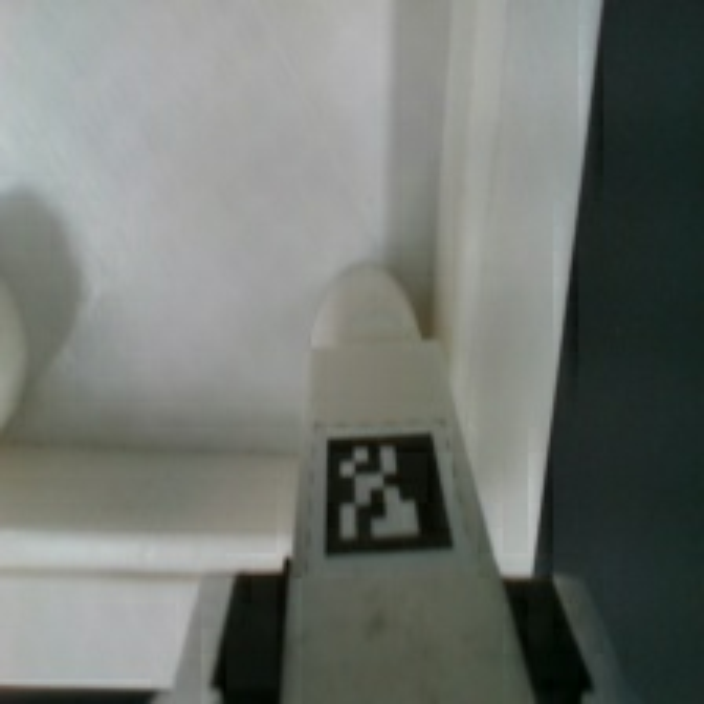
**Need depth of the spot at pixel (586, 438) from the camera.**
165 mm

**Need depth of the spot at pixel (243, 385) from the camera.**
154 mm

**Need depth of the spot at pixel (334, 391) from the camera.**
99 mm

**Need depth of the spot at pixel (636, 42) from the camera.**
139 mm

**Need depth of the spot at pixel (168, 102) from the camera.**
136 mm

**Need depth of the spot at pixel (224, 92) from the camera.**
136 mm

